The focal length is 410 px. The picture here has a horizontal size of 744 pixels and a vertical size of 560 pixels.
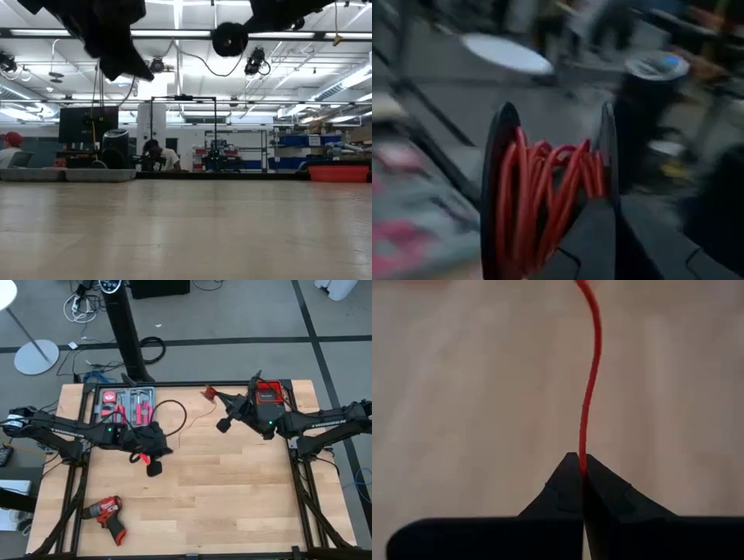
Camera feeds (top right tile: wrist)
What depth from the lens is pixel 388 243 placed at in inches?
18.37

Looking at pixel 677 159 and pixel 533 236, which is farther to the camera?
pixel 677 159

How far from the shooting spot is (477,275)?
0.494 m

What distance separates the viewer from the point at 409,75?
2988 millimetres

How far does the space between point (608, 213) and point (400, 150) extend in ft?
1.936

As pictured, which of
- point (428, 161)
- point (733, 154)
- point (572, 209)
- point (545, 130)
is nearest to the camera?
point (572, 209)

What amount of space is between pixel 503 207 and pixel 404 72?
2.997 m

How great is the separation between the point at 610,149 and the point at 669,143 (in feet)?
8.645

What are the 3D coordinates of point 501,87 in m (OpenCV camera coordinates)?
(-0.462, -0.429, 3.405)

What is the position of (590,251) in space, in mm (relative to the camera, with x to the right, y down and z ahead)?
(6, 19, 72)

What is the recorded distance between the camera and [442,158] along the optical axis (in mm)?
650

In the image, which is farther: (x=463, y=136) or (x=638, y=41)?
(x=638, y=41)

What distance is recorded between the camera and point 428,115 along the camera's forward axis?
2578 mm

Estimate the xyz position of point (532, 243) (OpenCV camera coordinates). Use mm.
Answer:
(-7, 30, 120)

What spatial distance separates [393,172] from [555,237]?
0.517 meters

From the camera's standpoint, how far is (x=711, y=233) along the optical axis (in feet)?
6.462

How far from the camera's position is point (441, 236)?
19.91 inches

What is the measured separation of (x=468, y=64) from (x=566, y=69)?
902 millimetres

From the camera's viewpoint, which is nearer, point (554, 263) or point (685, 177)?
point (554, 263)

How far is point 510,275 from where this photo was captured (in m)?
0.119

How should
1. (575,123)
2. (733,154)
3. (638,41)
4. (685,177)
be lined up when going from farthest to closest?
(638,41)
(575,123)
(685,177)
(733,154)

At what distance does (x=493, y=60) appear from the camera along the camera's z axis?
5.823 feet
